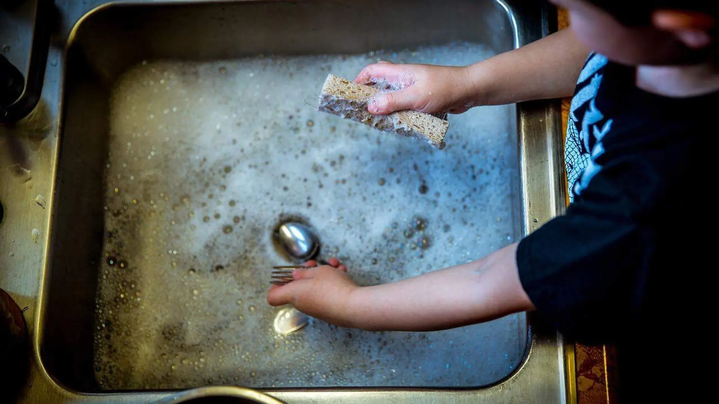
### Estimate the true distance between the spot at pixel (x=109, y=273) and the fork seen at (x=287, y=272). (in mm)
178mm

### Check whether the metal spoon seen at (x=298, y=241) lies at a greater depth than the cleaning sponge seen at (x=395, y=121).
yes

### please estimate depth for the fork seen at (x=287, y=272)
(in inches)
22.4in

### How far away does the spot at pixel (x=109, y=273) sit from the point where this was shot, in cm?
58.7cm

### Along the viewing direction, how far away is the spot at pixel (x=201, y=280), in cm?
58.7cm

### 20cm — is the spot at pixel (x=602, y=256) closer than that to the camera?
no

